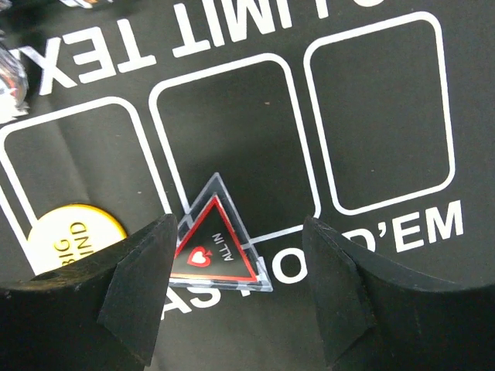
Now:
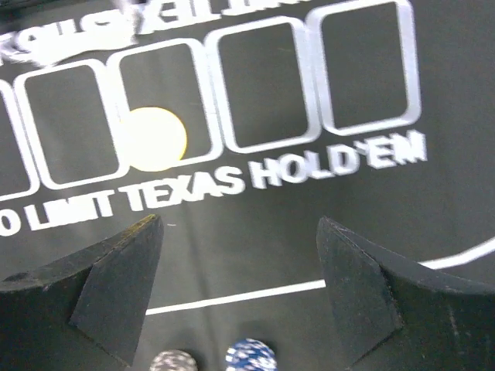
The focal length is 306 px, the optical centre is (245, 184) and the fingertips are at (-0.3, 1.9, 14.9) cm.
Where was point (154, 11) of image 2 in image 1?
[52, 58]
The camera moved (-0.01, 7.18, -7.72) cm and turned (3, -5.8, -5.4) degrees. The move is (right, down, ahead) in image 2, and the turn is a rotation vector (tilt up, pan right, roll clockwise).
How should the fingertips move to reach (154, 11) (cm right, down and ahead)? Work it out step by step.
In image 1: (52, 58)
Lens distortion: small
Corrected for the turn = (52, 58) rotated by (-3, 5.8, 5.4) degrees = (107, 68)
Disparity in y = 68 − 11 = 57 px
Pixels from centre = 68 − 184 = -116 px
Depth = (focal length × move down − pixels from centre × move ahead) / disparity = (306 × 7.18 − (-116) × (-7.72)) / 57 = (2197.08 − 895.52) / 57 = 1301.56 / 57 = 22.8 cm
Right of the camera ≈ -6.9 cm
Down from the camera ≈ -13.1 cm
From the fingertips = (right, down, depth) − fingertips = (-6.9, -13.1, 22.8) − (-0.3, 1.9, 14.9) = (-6.6, -15.0, 7.9) cm
Would closing now pinch that exact spot? no
